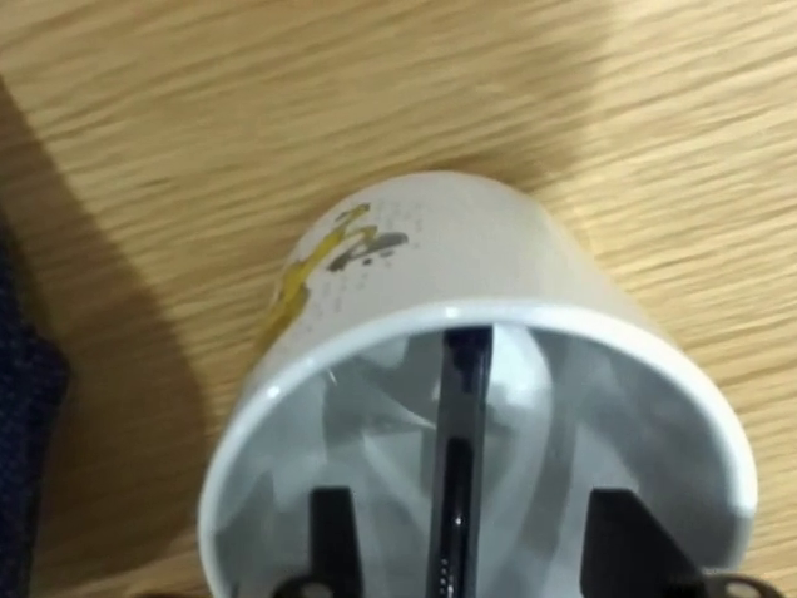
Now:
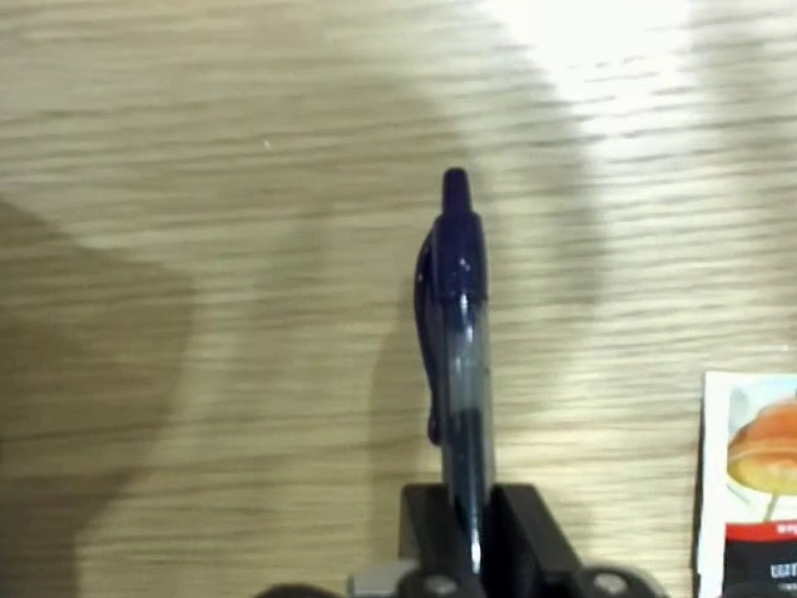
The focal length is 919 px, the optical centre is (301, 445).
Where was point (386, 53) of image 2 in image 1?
out of view
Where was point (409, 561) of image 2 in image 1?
on the gripper
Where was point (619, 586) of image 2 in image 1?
on the gripper
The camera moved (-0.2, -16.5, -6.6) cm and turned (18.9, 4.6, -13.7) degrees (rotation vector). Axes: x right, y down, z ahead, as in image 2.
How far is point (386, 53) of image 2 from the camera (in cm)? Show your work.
Same point in image 1: out of view, so can't triangulate
Estimated depth ~ 20.1 cm
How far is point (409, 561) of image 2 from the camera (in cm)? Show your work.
Same point in image 1: it moves with the camera, so can't triangulate
Estimated depth ~ 14.4 cm
